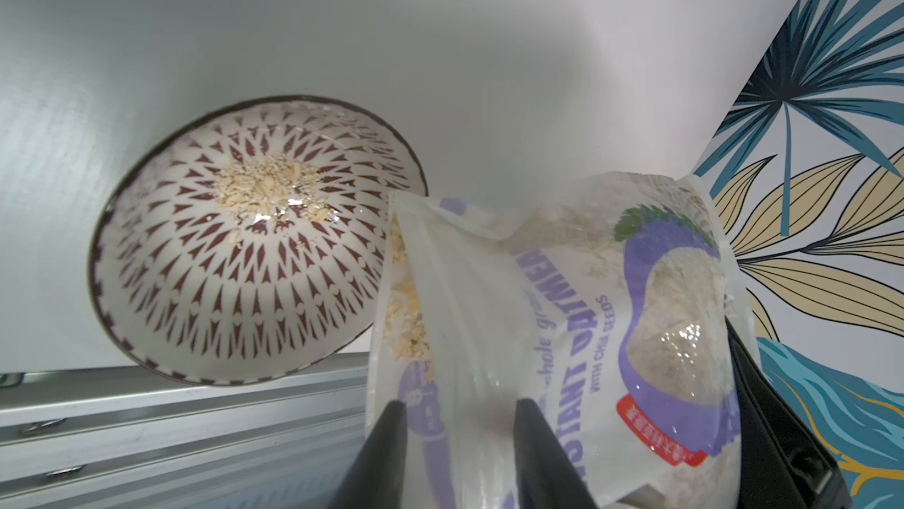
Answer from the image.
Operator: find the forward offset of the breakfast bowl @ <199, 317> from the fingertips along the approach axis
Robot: Close to 5 cm.
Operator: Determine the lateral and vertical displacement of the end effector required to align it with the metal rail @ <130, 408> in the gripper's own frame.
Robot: Move the gripper 16 cm to the left and 8 cm down.
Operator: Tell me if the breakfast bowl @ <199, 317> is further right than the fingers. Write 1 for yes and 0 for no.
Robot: 0
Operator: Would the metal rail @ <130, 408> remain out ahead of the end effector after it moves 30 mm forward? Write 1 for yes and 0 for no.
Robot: 1
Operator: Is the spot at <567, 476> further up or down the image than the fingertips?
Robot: In the image, the spot at <567, 476> appears further down.
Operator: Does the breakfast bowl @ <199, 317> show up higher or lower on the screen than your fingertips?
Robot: In the picture, the breakfast bowl @ <199, 317> appears higher than the fingertips.
